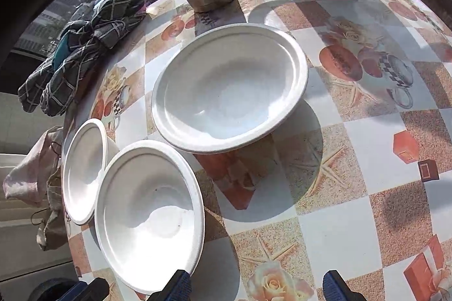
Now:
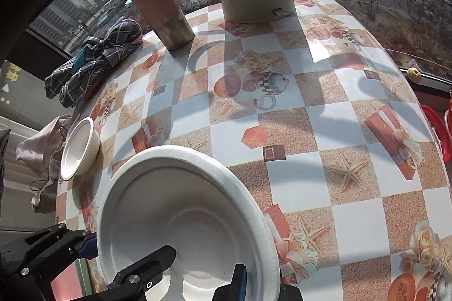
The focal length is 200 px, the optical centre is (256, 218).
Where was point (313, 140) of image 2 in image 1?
out of view
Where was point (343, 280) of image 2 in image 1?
out of view
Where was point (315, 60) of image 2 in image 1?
[420, 46]
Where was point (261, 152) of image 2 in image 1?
[417, 169]
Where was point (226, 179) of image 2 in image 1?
moved
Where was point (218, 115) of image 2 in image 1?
[349, 107]
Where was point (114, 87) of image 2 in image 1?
[121, 73]
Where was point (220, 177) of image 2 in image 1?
moved
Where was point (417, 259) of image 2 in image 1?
out of view
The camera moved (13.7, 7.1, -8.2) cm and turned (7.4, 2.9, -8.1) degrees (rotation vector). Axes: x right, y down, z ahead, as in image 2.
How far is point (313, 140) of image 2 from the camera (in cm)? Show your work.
In image 1: out of view, so can't triangulate
Depth ≈ 21.7 cm
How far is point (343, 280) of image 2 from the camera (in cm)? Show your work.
In image 1: out of view, so can't triangulate
Depth ≈ 19.8 cm
